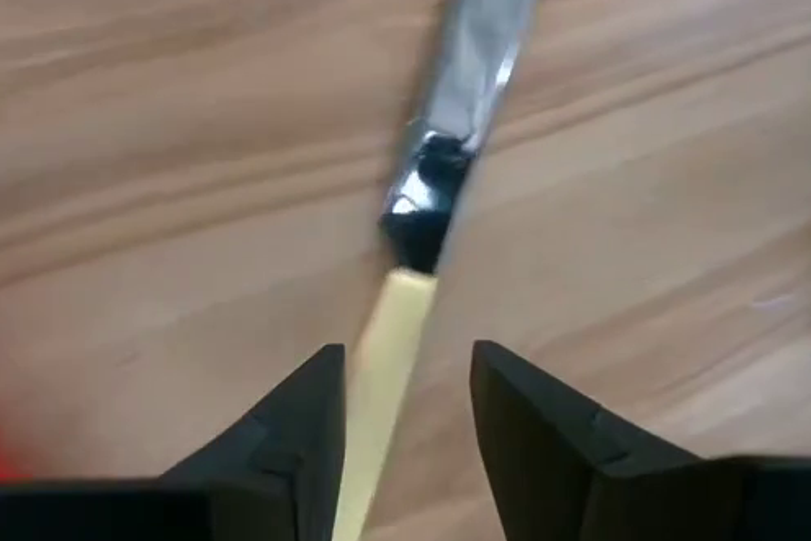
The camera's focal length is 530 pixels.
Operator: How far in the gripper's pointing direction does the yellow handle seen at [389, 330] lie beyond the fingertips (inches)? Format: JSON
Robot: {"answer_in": 0.4}
